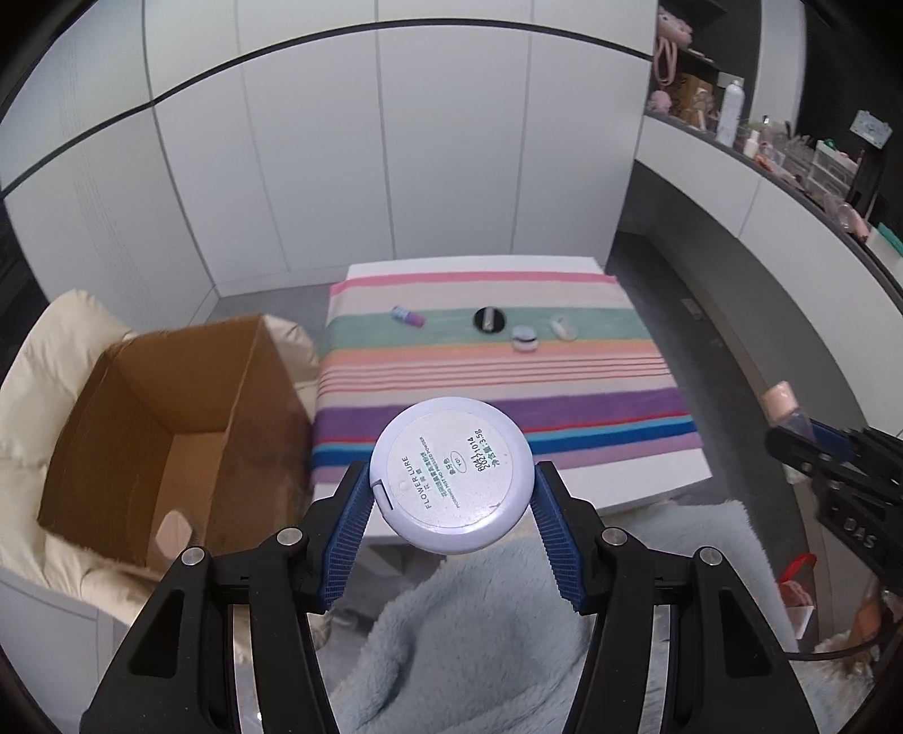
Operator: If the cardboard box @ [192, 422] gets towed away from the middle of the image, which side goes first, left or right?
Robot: Left
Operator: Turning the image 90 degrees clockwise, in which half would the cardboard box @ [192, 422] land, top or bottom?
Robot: Top
